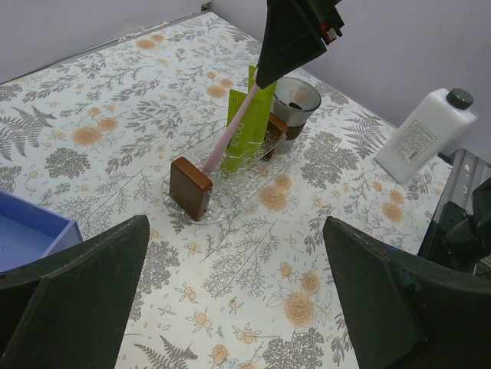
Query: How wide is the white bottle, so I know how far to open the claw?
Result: 7.4 cm.
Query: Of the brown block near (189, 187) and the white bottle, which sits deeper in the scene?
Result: The white bottle.
